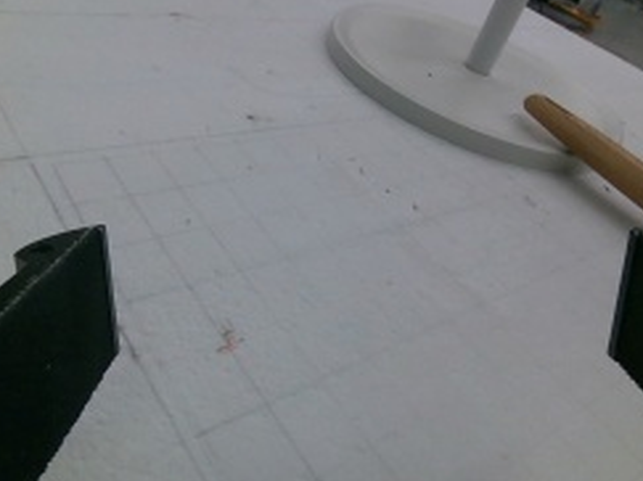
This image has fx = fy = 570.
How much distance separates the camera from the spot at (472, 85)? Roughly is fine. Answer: 37 centimeters
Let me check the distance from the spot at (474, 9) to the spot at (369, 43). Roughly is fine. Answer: 29 centimeters
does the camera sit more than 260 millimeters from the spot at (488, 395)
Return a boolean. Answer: false
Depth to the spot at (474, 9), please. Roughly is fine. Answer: 61 centimeters
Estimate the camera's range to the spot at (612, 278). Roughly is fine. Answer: 26 centimeters
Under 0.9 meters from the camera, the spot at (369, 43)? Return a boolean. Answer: true
